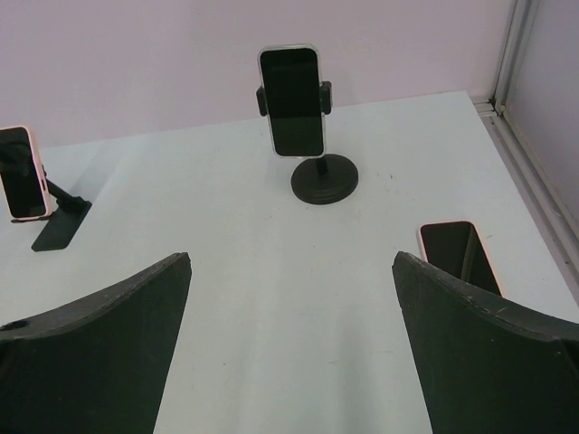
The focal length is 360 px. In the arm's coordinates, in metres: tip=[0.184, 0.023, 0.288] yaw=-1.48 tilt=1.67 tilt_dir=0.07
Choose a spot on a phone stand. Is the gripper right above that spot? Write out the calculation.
Phone stand: pixel (324, 180)
Going straight down, the gripper lands at: (350, 433)
Offset right in the picture ≈ 0.000 m
Offset up in the picture ≈ 0.351 m
Picture right, in the arm's axes = (cos(yaw), sin(yaw)) = (cos(-1.48), sin(-1.48)) = (0.091, -0.996)
Picture up, in the arm's axes = (-sin(yaw), cos(yaw)) = (0.996, 0.091)
Move = offset right · picture right + offset up · picture up = 0.000 · (0.091, -0.996) + 0.351 · (0.996, 0.091) = (0.350, 0.032) m
Goal = tip + move = (0.184, 0.023) + (0.350, 0.032) = (0.534, 0.055) m
Distance to move = √(0.350² + 0.032²) = 0.351 m
Lined up (within 0.02 m)? 0.351 ≥ 0.02, so no
